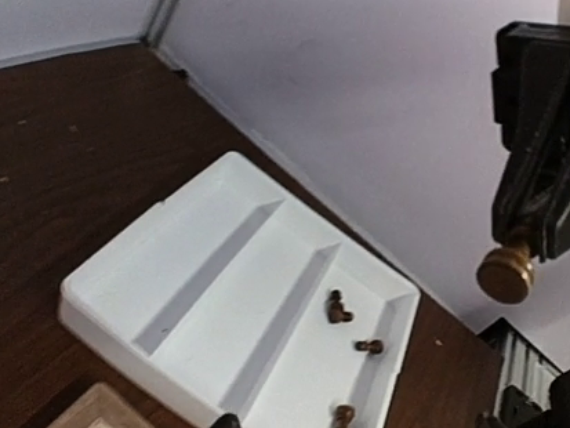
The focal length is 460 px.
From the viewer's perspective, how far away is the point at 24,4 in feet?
1.543

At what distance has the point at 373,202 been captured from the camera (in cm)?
65.1

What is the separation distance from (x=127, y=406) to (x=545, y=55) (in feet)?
1.028

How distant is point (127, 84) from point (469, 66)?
438 millimetres

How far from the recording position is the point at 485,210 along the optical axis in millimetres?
577

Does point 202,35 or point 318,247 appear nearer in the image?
point 318,247

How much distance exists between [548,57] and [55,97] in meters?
0.509

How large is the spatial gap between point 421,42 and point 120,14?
1.440ft

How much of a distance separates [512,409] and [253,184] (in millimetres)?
416

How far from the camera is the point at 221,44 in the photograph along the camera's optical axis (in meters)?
0.675

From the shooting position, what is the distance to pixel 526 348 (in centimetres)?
60.6

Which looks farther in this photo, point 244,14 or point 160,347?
point 244,14

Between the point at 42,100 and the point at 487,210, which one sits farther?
the point at 487,210

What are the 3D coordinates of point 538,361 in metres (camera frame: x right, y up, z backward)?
(0.373, -0.226, -0.598)

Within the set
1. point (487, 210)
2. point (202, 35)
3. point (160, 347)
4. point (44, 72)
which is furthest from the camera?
point (202, 35)

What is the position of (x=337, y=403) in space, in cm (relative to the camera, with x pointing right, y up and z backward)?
(4.4, -17.2, -39.5)

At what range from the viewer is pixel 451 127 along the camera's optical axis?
558mm

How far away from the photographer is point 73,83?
52.2 centimetres

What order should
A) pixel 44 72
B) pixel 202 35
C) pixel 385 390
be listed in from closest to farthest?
pixel 385 390
pixel 44 72
pixel 202 35

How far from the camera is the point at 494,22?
1.581 ft

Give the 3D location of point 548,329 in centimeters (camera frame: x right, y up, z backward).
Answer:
(38.4, -17.6, -59.3)

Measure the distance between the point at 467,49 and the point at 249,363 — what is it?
434mm

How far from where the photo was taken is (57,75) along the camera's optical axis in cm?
51.6
